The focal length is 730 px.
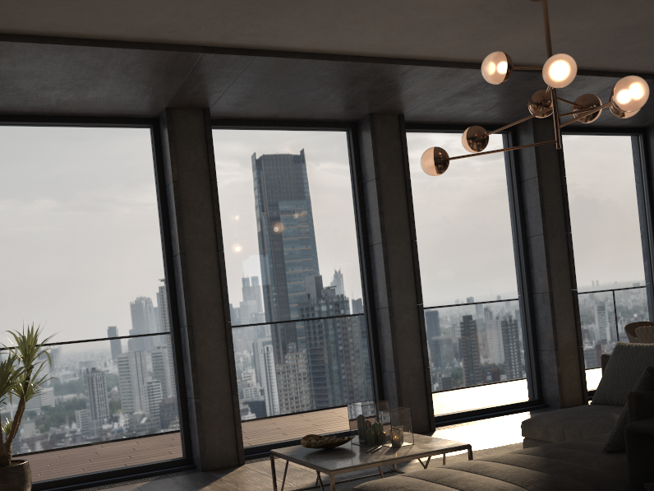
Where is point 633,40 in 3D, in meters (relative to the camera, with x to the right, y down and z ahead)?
(2.38, -1.57, 5.94)

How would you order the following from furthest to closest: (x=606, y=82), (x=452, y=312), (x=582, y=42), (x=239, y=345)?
(x=452, y=312)
(x=606, y=82)
(x=239, y=345)
(x=582, y=42)

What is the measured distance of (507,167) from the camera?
26.0 ft

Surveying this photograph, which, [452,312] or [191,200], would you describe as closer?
[191,200]

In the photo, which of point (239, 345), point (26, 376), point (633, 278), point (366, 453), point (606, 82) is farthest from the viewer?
point (633, 278)

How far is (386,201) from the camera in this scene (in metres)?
6.90

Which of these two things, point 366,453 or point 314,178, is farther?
point 314,178

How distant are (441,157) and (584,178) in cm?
409

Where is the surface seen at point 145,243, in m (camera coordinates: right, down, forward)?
(-1.54, -0.02, 6.14)

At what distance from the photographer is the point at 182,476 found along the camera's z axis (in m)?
5.64

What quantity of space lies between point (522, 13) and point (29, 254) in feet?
13.3

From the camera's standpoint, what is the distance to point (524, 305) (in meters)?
7.77

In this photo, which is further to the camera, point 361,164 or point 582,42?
point 361,164

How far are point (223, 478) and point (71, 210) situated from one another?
8.17 feet

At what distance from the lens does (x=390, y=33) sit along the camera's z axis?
5219 mm

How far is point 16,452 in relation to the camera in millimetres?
5461

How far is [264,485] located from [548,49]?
346 cm

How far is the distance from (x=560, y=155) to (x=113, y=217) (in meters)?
4.65

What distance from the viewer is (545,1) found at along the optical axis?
480cm

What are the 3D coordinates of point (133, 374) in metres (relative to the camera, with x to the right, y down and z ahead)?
(-1.62, 1.07, 5.93)

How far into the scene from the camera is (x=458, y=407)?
7.25m

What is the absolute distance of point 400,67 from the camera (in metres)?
5.79

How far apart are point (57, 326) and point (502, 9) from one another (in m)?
4.04
